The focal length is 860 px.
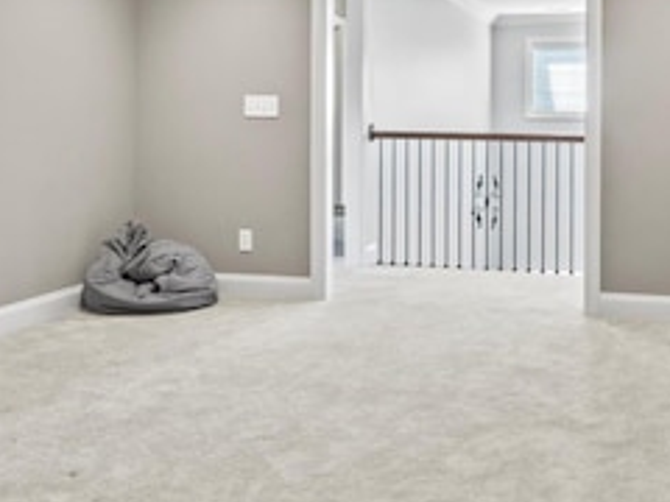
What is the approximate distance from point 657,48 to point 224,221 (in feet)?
8.86

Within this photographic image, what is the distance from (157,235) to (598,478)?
3.53 metres

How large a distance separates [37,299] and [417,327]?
1.95 metres

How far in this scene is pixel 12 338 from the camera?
4.42 m

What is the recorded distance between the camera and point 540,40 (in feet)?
34.1

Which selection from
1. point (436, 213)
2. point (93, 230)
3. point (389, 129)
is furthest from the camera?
point (389, 129)

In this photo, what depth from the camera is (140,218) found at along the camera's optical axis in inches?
216

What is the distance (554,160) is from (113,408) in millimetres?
4488

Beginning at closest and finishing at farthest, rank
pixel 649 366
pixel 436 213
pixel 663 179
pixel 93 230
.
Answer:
1. pixel 649 366
2. pixel 663 179
3. pixel 93 230
4. pixel 436 213

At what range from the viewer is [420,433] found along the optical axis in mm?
2960

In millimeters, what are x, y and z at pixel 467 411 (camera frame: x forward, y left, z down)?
(3154, -486, 562)

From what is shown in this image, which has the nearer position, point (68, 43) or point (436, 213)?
point (68, 43)

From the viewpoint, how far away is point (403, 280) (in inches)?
224

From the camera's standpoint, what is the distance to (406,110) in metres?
8.48

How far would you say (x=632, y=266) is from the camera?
445 centimetres

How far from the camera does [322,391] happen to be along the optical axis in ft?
11.3

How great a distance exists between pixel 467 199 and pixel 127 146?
298 centimetres

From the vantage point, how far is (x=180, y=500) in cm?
254

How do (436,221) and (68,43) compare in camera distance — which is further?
(436,221)

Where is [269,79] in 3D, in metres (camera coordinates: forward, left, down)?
(5.08, 0.38, -1.02)

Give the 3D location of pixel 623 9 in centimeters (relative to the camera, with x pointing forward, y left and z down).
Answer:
(425, -153, -127)

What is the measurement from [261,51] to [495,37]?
20.7 ft
